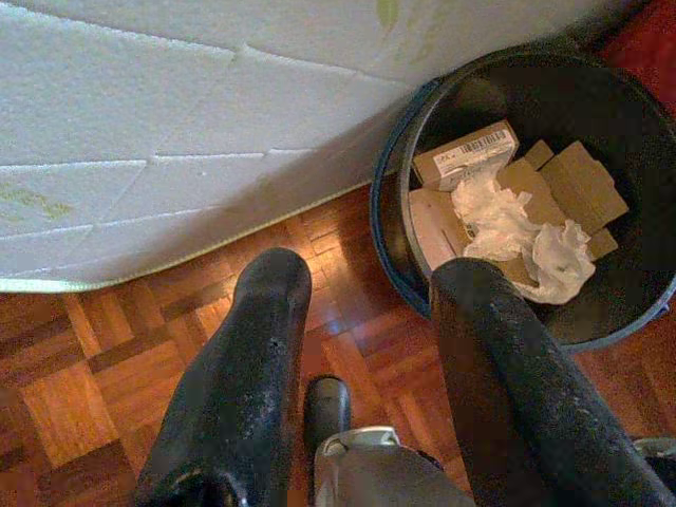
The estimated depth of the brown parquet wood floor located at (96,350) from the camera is 60.3 centimetres.
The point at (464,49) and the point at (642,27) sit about 18.1 centimetres from each other.
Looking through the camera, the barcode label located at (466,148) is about 50.1 centimetres away.
